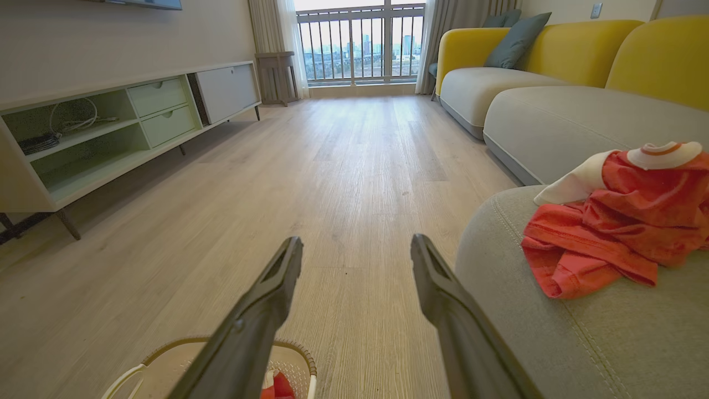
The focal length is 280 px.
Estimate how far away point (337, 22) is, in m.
3.694
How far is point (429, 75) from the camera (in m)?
3.552
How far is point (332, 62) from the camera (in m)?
3.903
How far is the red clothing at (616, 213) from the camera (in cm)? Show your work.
Actual size ≈ 12.7 cm
Endpoints: (608, 156), (626, 276)
Size in the image = √((626 - 608)² + (276 - 156)²) = 121 px
Distance = focal length · actual size / size in the image = 280 · 12.7 / 121 = 29.4 cm
